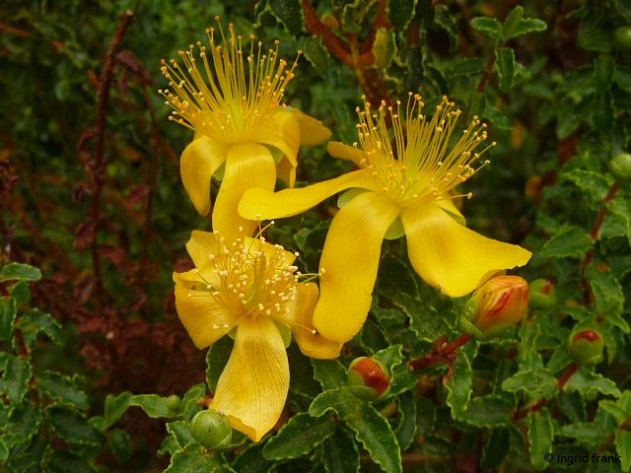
1. The yellow flower located at (394, 210) width, in millimeters? A rough figure will do.
36 mm
2. Distance of the yellow flower located at (394, 210) relative to the cluster of stamens located at (419, 149), in millimeters? A rough figure will do.
11 mm
3. Compute the real length of the yellow petal located at (351, 265). Measure in millimeters. A rough figure will do.
21 mm
4. camera to the reddish stem located at (102, 142) distance pls
Measure in millimeters. A rough figure will do.
214 mm
